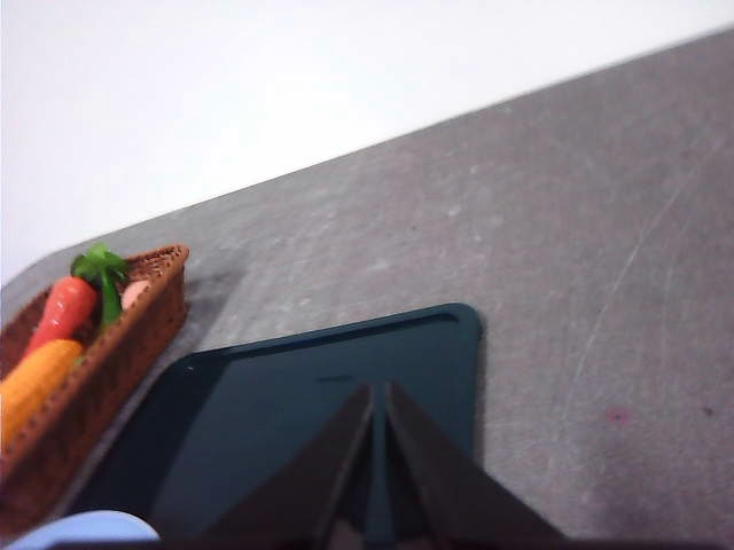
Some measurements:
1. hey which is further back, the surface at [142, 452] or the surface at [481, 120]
That would be the surface at [481, 120].
